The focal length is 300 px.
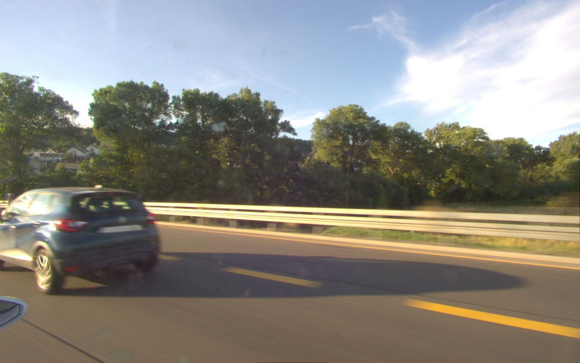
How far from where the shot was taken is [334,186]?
67141 mm

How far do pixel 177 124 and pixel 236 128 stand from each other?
519 inches

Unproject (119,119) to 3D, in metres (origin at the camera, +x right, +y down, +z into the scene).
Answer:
(-33.31, -12.52, 57.68)

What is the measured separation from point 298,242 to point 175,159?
2086 inches

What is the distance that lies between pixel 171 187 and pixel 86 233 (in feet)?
182

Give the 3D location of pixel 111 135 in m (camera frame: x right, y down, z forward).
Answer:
(-35.13, -9.64, 58.27)

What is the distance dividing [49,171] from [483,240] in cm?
7010

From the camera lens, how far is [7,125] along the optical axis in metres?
49.9

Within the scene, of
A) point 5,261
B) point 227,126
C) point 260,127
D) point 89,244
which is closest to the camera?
point 89,244

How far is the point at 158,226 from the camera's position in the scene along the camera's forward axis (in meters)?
4.91

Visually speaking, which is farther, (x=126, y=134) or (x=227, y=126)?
(x=227, y=126)

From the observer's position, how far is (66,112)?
62.0 metres

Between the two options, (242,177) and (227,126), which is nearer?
(242,177)

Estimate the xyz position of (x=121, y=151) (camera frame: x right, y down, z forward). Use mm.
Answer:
(-36235, -7432, 63633)

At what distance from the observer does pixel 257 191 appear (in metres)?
69.5

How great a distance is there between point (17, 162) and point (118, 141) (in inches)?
669

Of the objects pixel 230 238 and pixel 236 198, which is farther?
pixel 236 198

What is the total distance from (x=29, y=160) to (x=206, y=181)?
1300 inches

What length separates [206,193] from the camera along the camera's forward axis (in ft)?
197

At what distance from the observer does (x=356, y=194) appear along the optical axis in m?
73.8

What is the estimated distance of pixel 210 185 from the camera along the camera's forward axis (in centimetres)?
5945

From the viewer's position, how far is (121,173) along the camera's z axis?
6078 cm

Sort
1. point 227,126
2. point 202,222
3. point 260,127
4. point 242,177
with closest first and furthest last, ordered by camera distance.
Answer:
1. point 202,222
2. point 242,177
3. point 260,127
4. point 227,126
